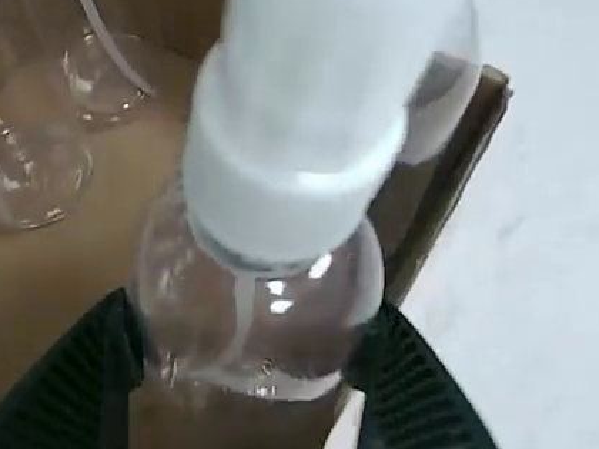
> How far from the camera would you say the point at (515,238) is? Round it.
That's 22 cm.
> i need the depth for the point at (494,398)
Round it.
It's about 19 cm away.
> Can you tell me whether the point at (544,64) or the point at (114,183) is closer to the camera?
Closer: the point at (114,183)
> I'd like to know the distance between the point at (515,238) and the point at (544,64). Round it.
roughly 8 cm
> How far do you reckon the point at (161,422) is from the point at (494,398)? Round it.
Just about 10 cm.
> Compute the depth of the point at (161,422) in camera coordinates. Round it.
Around 18 cm.
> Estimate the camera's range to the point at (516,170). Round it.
Approximately 23 cm.
